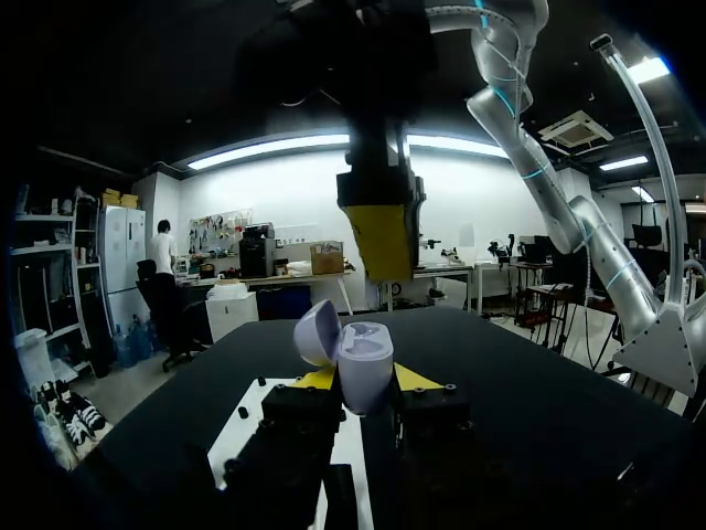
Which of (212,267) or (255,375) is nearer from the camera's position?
(255,375)

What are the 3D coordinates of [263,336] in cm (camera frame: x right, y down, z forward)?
(-26.9, 14.7, 53.6)

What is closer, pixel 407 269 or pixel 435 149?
pixel 407 269

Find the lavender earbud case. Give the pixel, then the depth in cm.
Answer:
[364, 363], 9.4 cm

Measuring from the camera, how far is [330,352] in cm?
10.5

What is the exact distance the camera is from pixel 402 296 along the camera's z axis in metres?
3.154

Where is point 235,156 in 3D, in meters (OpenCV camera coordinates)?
(-1.853, -1.690, 2.519)

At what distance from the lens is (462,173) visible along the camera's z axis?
10.314ft

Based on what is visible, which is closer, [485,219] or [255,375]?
[255,375]

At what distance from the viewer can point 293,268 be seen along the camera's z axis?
8.371 ft

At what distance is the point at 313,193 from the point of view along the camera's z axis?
301.0 cm

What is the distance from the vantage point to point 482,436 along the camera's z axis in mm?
179

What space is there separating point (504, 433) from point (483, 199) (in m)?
3.702

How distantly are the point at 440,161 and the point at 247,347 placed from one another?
3.548 metres

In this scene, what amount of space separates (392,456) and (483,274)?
3.590 metres

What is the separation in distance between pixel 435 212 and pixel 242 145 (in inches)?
112.80

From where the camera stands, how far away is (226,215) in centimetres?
289.4

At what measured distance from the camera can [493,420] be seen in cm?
20.0
